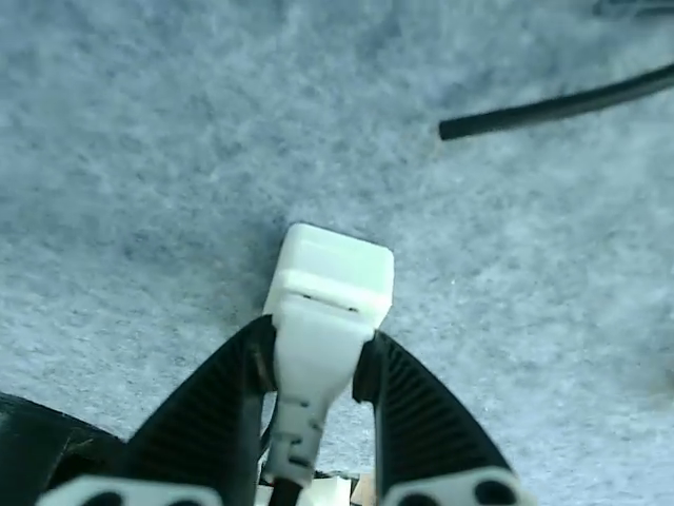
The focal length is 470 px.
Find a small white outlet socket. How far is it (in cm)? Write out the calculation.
Location: (331, 268)
Edge pixels: (277, 266), (392, 299)
Size in the image = sqrt((392 - 277)**2 + (299 - 266)**2) = 120 px
Real size ~ 2.8 cm
Distance from the camera = focal length * real size / size in the image = 470 * 2.8 / 120 = 11.0 cm
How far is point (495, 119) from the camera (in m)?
0.09
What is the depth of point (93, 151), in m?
0.11
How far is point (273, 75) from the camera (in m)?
0.09
